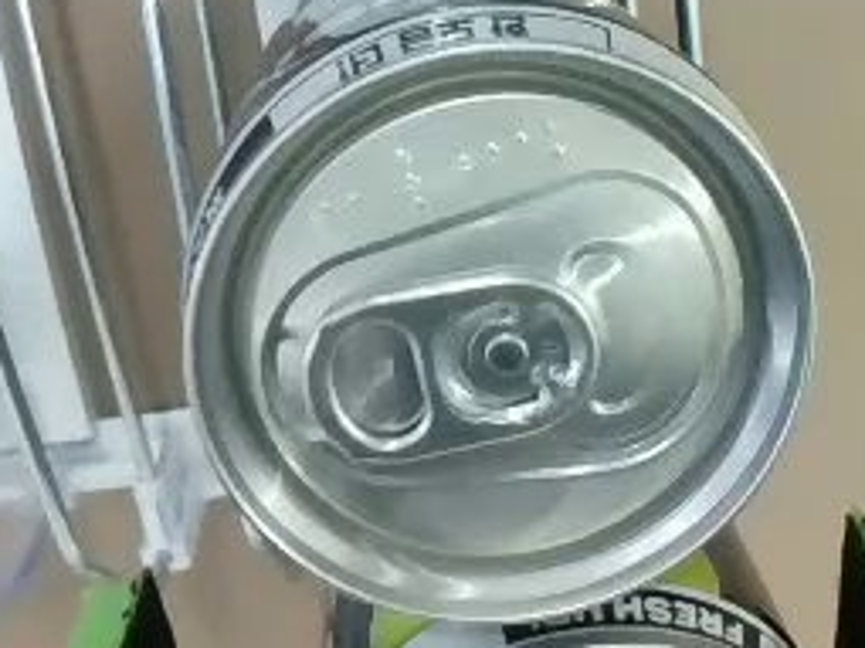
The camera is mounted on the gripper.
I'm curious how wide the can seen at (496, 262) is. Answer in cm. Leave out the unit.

5.5

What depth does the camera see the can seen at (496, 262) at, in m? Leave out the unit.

0.102

